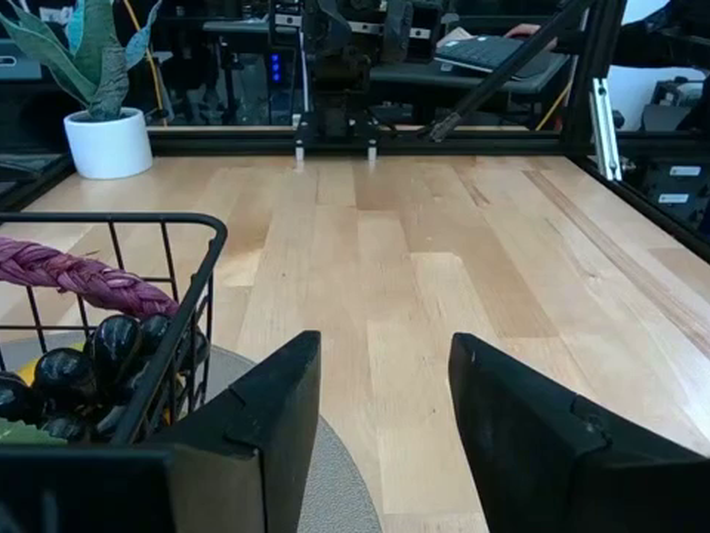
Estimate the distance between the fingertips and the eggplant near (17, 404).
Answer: Approximately 14.2 centimetres.
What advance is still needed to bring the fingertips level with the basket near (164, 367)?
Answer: Approximately 2.8 centimetres.
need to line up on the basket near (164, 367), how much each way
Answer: Left 6.4 centimetres, then down 2.1 centimetres.
